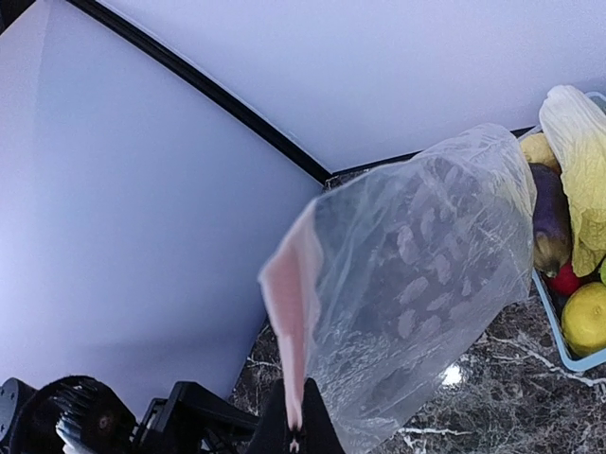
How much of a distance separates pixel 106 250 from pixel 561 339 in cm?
75.1

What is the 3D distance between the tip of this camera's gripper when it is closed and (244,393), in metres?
0.651

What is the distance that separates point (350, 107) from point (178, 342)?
0.639 m

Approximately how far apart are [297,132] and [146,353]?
64.3 centimetres

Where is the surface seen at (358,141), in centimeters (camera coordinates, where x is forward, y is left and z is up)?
(73.0, -15.0, 20.2)

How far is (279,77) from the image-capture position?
64.5 centimetres

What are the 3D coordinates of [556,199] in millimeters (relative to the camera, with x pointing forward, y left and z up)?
(235, -247, 27)

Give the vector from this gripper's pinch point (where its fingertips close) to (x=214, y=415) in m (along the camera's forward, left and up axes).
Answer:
(0.100, 0.055, -0.078)

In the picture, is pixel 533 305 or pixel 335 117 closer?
pixel 533 305

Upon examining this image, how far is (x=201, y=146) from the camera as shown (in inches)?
29.14

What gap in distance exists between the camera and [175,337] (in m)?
0.671

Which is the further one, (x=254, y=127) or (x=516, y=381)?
(x=254, y=127)

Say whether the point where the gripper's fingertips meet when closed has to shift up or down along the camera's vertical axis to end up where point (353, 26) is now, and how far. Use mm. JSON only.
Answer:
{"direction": "up", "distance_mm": 384}

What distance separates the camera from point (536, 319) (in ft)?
0.993

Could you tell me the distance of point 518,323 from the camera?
0.319 meters

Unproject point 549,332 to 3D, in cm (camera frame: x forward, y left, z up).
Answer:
(28.1, -29.5, -12.1)

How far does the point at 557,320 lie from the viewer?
229 mm

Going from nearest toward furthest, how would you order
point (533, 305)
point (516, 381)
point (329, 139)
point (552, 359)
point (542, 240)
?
point (542, 240) < point (552, 359) < point (516, 381) < point (533, 305) < point (329, 139)

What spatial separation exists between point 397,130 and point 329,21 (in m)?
0.274

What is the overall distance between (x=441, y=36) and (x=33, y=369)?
3.203ft

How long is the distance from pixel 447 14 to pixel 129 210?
27.34 inches

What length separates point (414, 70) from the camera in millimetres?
484

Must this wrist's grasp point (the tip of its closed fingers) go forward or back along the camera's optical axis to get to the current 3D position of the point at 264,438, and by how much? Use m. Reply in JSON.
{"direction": "back", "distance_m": 0.032}

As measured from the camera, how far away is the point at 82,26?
0.571 m

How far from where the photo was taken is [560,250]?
0.700ft

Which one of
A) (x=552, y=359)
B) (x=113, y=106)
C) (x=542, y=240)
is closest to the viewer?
(x=542, y=240)

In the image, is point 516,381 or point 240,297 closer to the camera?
point 516,381
